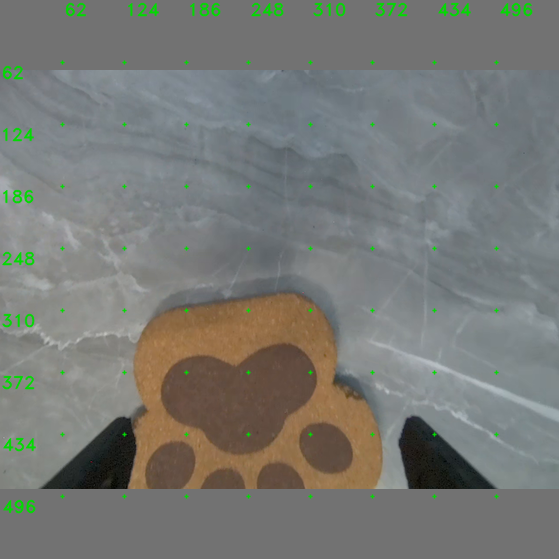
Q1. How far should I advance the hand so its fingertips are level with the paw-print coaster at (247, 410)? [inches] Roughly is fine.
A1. 1 inch from the fingertips.

